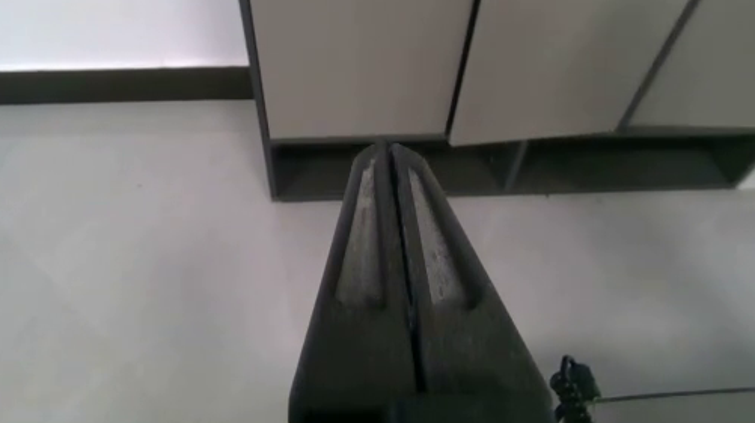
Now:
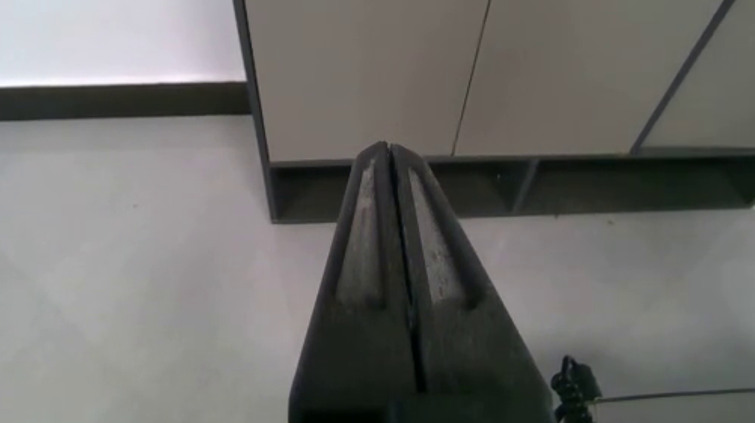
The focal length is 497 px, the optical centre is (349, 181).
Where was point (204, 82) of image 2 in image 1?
[207, 66]
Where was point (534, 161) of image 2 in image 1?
[524, 142]
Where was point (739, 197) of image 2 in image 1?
[722, 177]
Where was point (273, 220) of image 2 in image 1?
[274, 198]
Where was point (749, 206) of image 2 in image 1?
[733, 187]
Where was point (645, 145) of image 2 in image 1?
[630, 124]
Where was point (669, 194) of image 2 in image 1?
[656, 175]
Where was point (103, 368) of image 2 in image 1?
[111, 337]
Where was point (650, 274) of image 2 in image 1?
[637, 250]
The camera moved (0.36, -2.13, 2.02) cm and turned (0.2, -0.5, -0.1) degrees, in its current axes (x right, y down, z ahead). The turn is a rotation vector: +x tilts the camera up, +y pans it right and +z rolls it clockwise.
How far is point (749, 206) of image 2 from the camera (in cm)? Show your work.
In image 1: (733, 187)
Lens distortion: small
Without the rotation = (733, 187) rotated by (-0.2, 0.5, 0.1) degrees = (740, 189)
Shift in y = 189 - 206 = -17 px
Pixels from centre = 189 - 181 = 8 px
Depth = (focal length · move down - pixels from centre · move ahead) / shift = (497 · (-2.13) - 8 · 2.02) / (-17) = (-1058.61 - 16.16) / (-17) = -1074.77 / (-17) = 63.2 cm
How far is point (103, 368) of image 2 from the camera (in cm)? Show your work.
In image 1: (111, 337)
Lens distortion: small
Without the rotation = (111, 337) rotated by (-0.2, 0.5, 0.1) degrees = (116, 338)
Shift in y = 338 - 368 = -30 px
Pixels from centre = 338 - 181 = 157 px
Depth = (focal length · move down - pixels from centre · move ahead) / shift = (497 · (-2.13) - 157 · 2.02) / (-30) = (-1058.61 - 317.14) / (-30) = -1375.75 / (-30) = 45.9 cm
